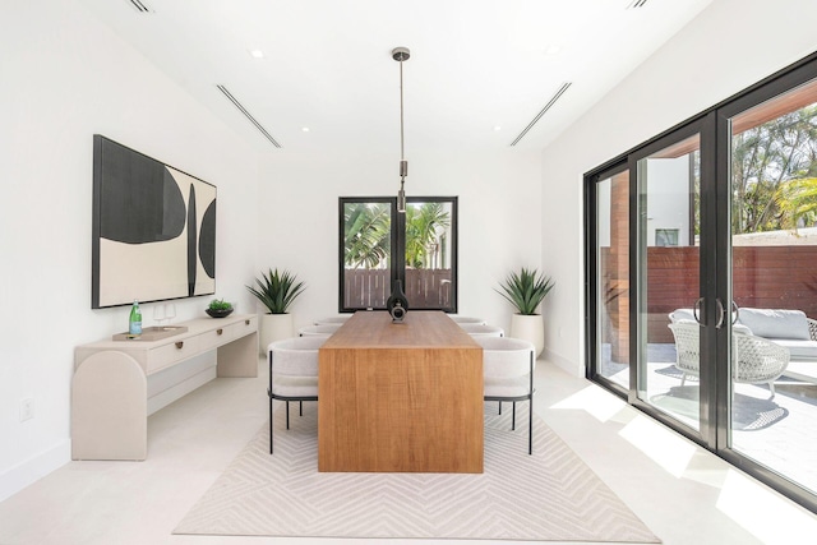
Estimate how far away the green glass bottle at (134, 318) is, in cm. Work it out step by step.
Endpoints: (135, 300), (135, 336)
True size ≈ 23.8 cm
Apparent size = 336 − 300 = 36 px
Focal length ≈ 440 px
Distance from the camera = focal length × true size ÷ apparent size = 440 × 23.8 ÷ 36 = 290.9 cm
